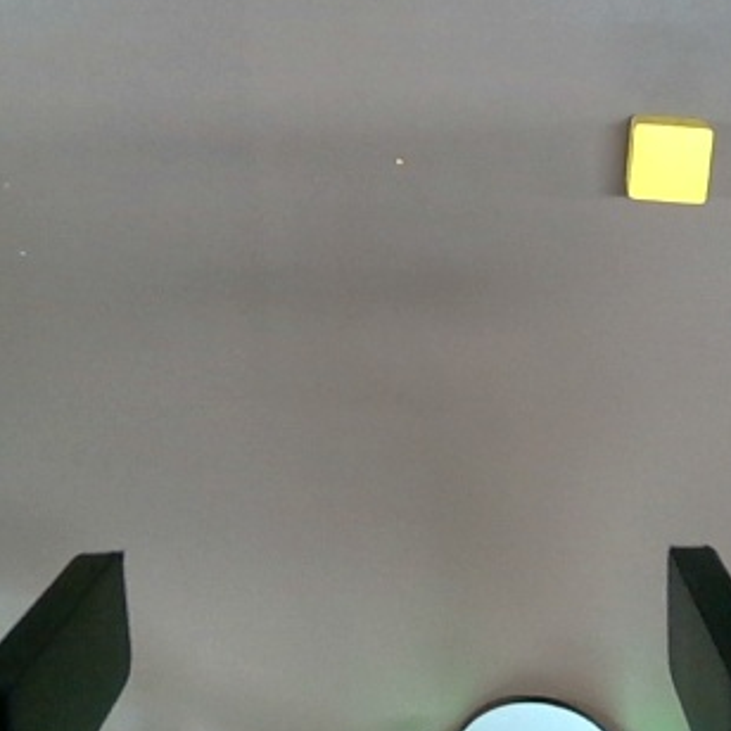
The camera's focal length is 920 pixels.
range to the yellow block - 58 centimeters
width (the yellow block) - 5 centimeters
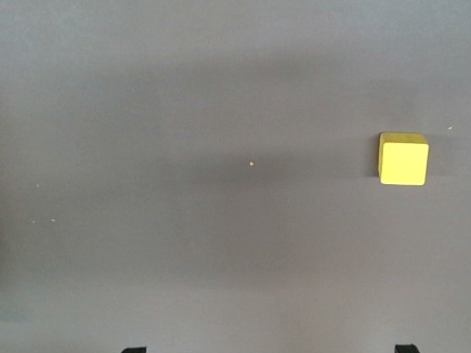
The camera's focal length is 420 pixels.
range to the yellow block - 46 centimeters
